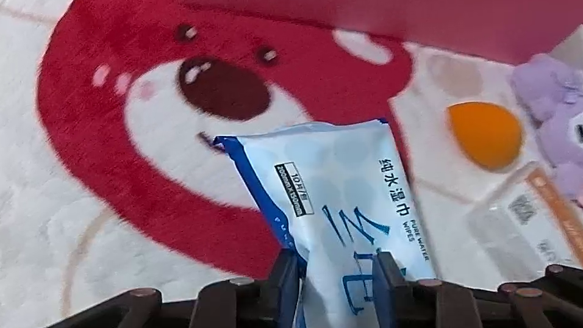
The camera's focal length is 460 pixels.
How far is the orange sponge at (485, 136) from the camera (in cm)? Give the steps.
Actual span ≈ 4.3 cm
Edge pixels: (485, 102), (485, 169)
Apparent span = 169 − 102 = 67 px
Depth = focal length × actual span ÷ apparent span = 460 × 4.3 ÷ 67 = 29.5 cm
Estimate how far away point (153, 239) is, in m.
0.197
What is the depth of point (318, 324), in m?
0.140
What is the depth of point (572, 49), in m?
0.379
